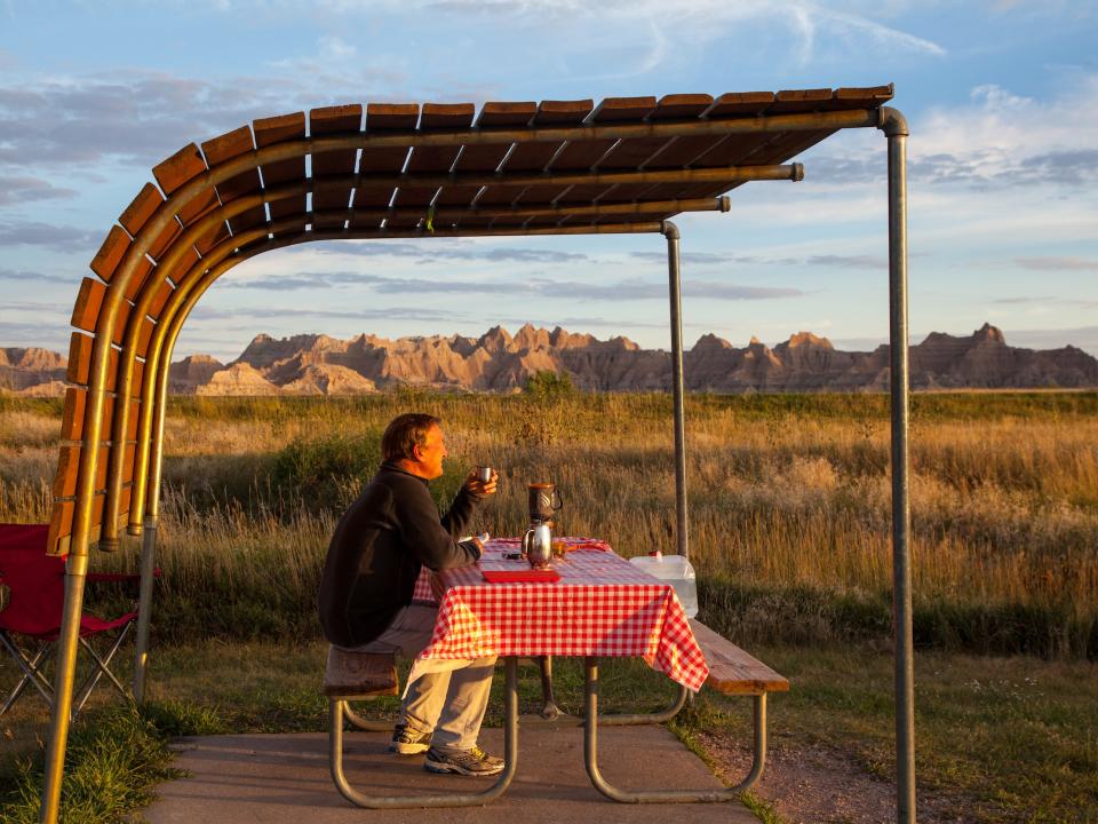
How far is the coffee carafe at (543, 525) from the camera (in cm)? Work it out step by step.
Opposite edges: (546, 482), (536, 569)
Actual size ≈ 30.5 cm
Size in pixels = √((546 - 536)² + (569 - 482)²) = 88 px
Focal length ≈ 1170 px
Depth = focal length × actual size / size in pixels = 1170 × 30.5 / 88 = 405.5 cm
